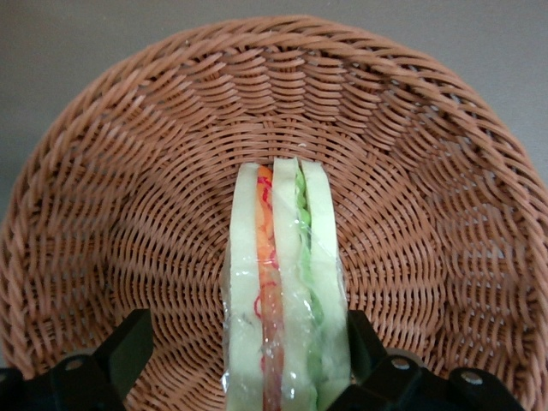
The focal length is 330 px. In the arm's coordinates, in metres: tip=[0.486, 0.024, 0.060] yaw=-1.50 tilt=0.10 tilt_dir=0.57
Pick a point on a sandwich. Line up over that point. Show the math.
Sandwich: pixel (287, 282)
Where the gripper would land: (251, 316)
Gap right in the picture ≈ 0.018 m
Gap up in the picture ≈ 0.023 m
Picture right, in the arm's axes = (cos(yaw), sin(yaw)) = (cos(-1.50), sin(-1.50)) = (0.071, -0.997)
Picture up, in the arm's axes = (-sin(yaw), cos(yaw)) = (0.997, 0.071)
Move = gap right · picture right + gap up · picture up = 0.018 · (0.071, -0.997) + 0.023 · (0.997, 0.071) = (0.024, -0.016) m
Goal = tip + move = (0.486, 0.024) + (0.024, -0.016) = (0.510, 0.008) m
Length of the move = √(0.024² + (-0.016)²) = 0.029 m
Lined up to begin with (within 0.02 m)? 0.029 ≥ 0.02, so no
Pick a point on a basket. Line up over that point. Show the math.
Basket: pixel (154, 170)
Where the gripper would land: (251, 316)
Gap right in the picture ≈ -0.067 m
Gap up in the picture ≈ 0.074 m
Picture right, in the arm's axes = (cos(yaw), sin(yaw)) = (cos(-1.50), sin(-1.50)) = (0.071, -0.997)
Picture up, in the arm's axes = (-sin(yaw), cos(yaw)) = (0.997, 0.071)
Move = gap right · picture right + gap up · picture up = -0.067 · (0.071, -0.997) + 0.074 · (0.997, 0.071) = (0.069, 0.072) m
Goal = tip + move = (0.486, 0.024) + (0.069, 0.072) = (0.555, 0.096) m
Length of the move = √(0.069² + 0.072²) = 0.100 m
Lined up to begin with (within 0.02 m)? 0.100 ≥ 0.02, so no
